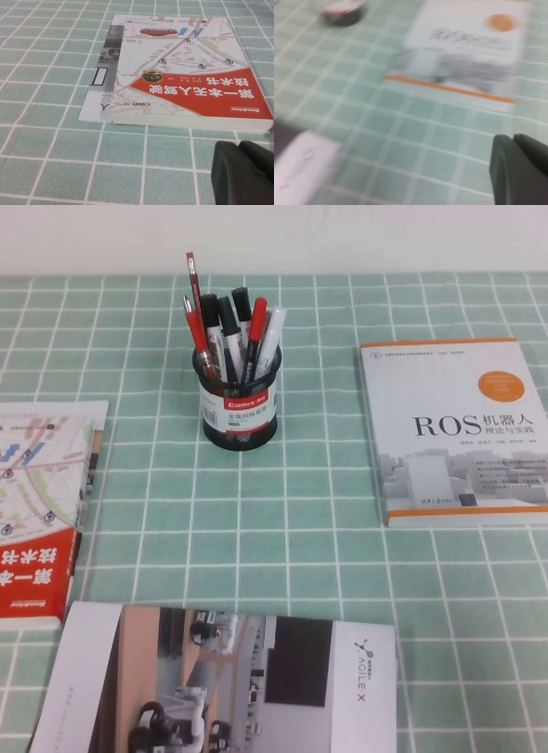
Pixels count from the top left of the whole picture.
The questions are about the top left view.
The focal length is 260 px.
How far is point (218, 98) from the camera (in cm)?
30.8
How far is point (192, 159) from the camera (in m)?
0.268
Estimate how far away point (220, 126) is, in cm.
29.4
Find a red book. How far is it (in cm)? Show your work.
Position in the image: (188, 81)
Endpoints: (117, 68), (253, 75)
Apparent span = sqrt((253 - 117)^2 + (75 - 68)^2) = 136 px
True span: about 18.1 cm
Depth = focal length * true span / apparent span = 260 * 18.1 / 136 = 34.6 cm
